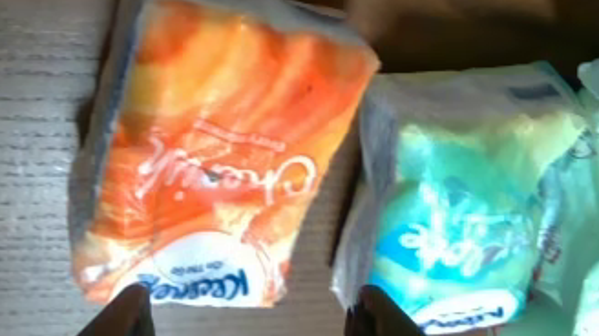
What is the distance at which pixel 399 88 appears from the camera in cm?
14.3

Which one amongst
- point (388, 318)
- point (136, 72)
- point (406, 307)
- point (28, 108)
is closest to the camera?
point (388, 318)

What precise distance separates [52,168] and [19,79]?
25mm

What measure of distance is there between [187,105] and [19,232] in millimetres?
71

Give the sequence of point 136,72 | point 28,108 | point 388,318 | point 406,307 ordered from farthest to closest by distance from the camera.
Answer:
point 406,307
point 28,108
point 136,72
point 388,318

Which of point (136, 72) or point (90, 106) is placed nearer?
point (136, 72)

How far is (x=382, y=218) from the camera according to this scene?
0.469ft

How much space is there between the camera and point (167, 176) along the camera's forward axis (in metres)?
0.118

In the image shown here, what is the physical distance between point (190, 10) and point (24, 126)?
0.058 m

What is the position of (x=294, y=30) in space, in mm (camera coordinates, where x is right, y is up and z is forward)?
(-1, 26, 112)

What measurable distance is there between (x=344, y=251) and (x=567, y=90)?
0.232 ft

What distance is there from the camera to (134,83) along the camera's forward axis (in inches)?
4.19

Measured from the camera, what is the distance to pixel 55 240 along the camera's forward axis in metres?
0.154

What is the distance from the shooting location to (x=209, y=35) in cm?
10.5

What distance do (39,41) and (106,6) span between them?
17mm

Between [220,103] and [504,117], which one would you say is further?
[504,117]

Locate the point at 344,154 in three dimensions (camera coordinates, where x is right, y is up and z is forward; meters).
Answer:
(0.012, 0.004, 0.166)

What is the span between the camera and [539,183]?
149mm

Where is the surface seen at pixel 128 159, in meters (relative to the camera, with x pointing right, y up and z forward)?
(-0.033, 0.002, 0.114)

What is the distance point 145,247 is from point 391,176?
5.7 centimetres

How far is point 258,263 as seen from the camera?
0.465 feet

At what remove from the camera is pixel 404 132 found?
5.12 inches

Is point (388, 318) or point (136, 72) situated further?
point (136, 72)
